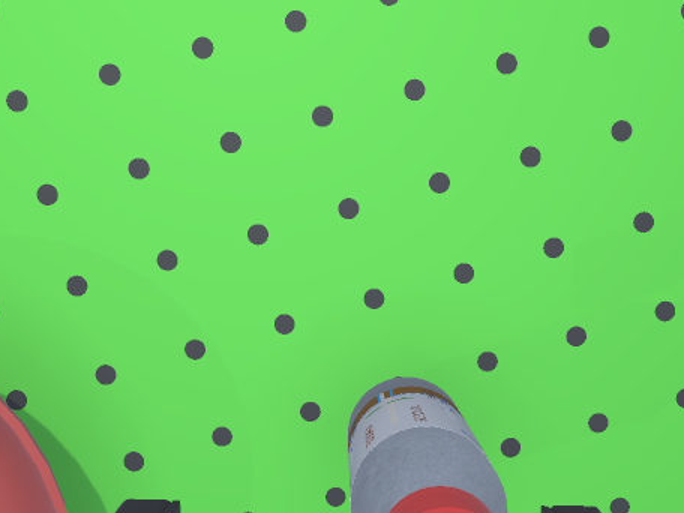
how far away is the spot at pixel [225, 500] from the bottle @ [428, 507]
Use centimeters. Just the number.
12.7

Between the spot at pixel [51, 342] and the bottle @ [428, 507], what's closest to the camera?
bottle @ [428, 507]

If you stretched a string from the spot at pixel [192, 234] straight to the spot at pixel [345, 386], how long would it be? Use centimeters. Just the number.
7.7

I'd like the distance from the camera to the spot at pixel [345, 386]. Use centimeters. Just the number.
27.2

